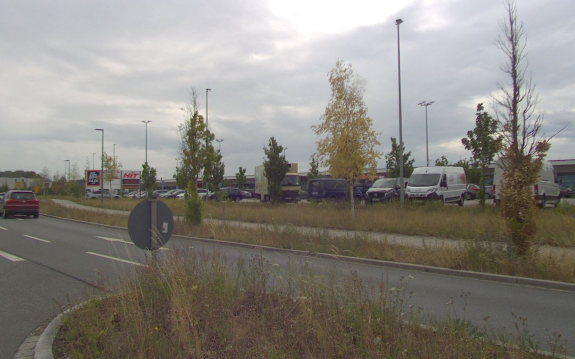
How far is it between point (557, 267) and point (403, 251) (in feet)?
13.0

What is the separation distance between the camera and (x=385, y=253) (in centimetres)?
1118

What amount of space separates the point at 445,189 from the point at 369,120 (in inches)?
337

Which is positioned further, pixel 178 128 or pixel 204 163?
pixel 178 128

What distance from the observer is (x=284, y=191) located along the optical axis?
107 ft

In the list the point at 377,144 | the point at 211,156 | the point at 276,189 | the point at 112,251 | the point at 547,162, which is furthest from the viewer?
the point at 276,189

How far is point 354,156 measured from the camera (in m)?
18.1

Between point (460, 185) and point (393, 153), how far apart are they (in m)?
13.4

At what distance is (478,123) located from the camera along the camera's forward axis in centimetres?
1985

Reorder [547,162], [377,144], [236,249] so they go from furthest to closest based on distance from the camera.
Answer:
1. [377,144]
2. [236,249]
3. [547,162]

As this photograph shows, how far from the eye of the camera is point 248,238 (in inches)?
518

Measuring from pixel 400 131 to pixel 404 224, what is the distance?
9.40 metres

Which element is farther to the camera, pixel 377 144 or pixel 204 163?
pixel 377 144

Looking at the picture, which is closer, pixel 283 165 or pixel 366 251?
pixel 366 251

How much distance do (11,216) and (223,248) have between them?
1759 cm

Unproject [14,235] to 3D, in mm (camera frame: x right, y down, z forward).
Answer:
(-9668, 1937, 14159)

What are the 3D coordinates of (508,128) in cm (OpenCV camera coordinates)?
(485, -109, 958)

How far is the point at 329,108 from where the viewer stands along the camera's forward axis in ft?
63.5

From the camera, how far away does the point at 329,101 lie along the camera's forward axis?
1960 cm

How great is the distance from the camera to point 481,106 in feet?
63.0

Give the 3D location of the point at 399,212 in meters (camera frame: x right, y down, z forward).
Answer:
(6.10, 1.73, 23.42)

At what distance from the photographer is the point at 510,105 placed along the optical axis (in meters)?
8.83

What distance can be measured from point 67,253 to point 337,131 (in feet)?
42.6
